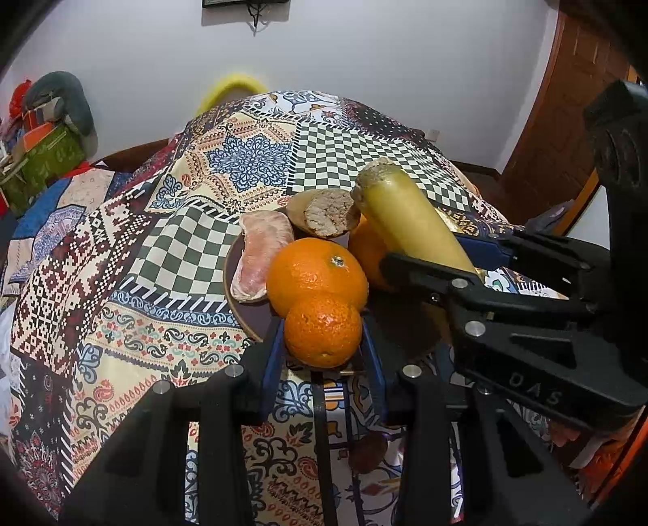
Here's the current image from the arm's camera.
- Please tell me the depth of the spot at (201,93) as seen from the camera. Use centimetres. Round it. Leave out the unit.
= 93
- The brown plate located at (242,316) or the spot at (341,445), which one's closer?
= spot at (341,445)
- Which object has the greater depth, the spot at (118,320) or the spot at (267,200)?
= spot at (267,200)
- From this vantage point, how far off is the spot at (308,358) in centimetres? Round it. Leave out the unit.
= 10
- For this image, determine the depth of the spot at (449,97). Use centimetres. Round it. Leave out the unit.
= 120
